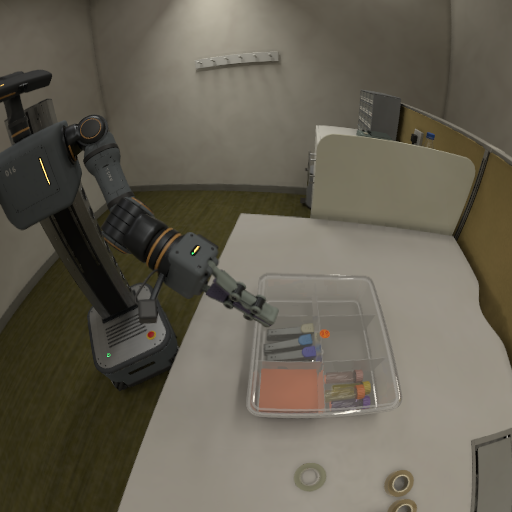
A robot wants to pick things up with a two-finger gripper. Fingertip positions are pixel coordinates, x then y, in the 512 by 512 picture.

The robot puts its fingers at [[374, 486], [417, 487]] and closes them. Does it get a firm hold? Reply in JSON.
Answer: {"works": true}

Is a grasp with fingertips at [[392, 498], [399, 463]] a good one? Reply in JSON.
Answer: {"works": true}

